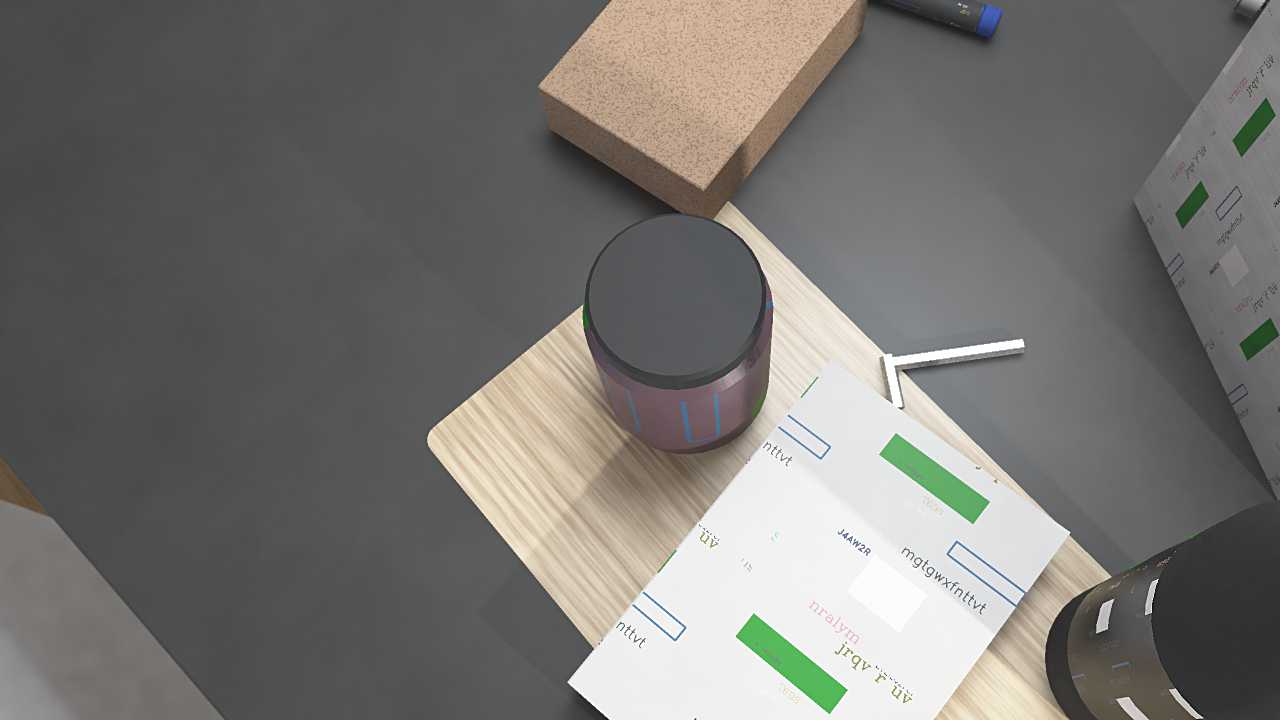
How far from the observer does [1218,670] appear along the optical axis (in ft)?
1.169

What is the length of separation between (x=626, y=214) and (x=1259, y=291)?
12.22 inches

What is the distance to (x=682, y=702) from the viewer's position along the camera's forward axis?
0.515m

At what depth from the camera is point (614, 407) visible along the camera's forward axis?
56.7 cm

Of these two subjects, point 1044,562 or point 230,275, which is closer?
point 1044,562

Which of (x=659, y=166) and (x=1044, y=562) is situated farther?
(x=659, y=166)

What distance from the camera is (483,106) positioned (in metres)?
0.665

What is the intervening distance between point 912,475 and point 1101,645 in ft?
0.381

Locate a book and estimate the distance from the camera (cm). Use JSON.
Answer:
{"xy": [828, 577], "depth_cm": 52.8}

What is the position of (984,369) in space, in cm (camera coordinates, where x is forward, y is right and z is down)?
(58.9, 17.5, 0.5)

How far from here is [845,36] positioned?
63.8cm

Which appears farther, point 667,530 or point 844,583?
point 667,530

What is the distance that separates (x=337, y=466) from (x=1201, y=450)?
43.2 centimetres

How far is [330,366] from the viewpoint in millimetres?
620

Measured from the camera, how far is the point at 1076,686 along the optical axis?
49.7cm

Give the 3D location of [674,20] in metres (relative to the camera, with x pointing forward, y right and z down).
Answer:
(0.620, 0.018, -0.181)

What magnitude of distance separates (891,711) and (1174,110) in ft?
1.181

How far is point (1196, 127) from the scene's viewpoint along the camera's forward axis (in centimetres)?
53.1
